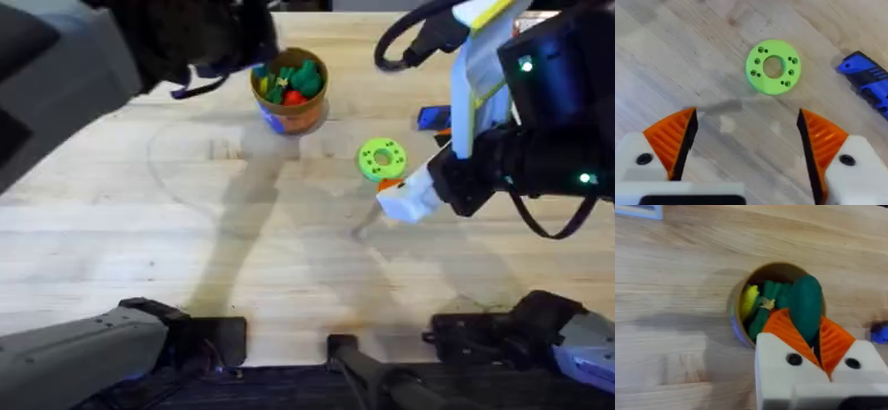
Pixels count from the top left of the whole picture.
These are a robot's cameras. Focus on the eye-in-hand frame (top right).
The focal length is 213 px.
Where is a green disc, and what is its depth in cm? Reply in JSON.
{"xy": [774, 67], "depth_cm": 35.2}
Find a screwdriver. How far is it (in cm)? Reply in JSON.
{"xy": [883, 93], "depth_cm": 33.2}
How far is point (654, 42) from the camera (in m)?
0.34
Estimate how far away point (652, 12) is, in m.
0.34
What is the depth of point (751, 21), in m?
0.35
